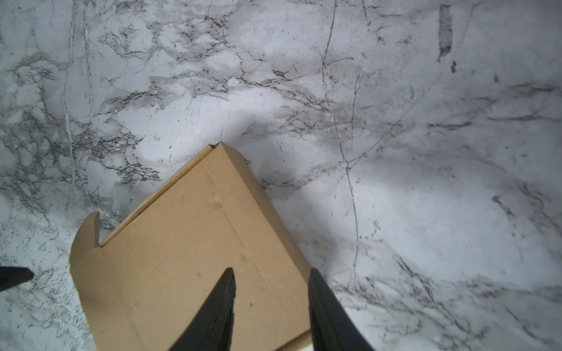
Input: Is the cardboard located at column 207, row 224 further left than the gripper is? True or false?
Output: true
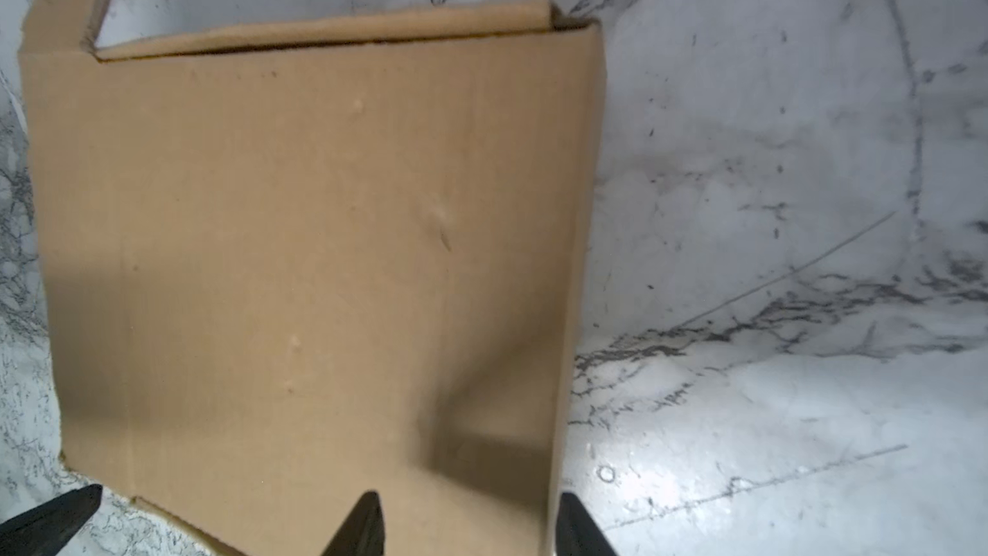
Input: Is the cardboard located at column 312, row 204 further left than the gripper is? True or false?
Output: true
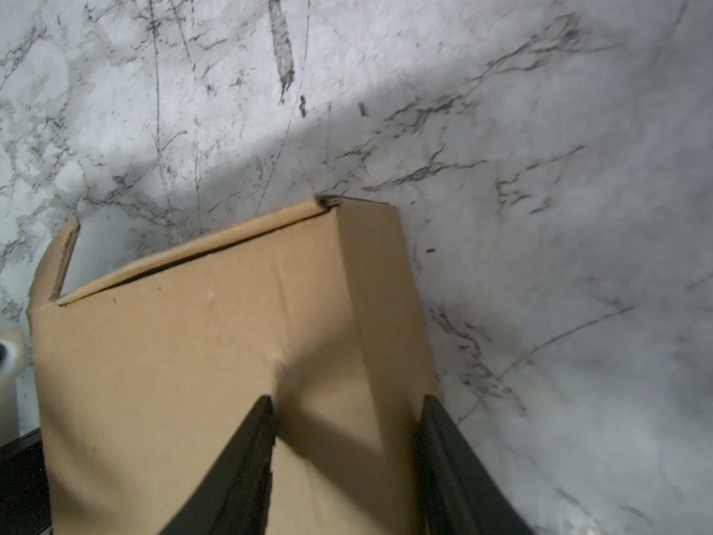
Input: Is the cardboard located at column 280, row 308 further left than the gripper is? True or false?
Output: true
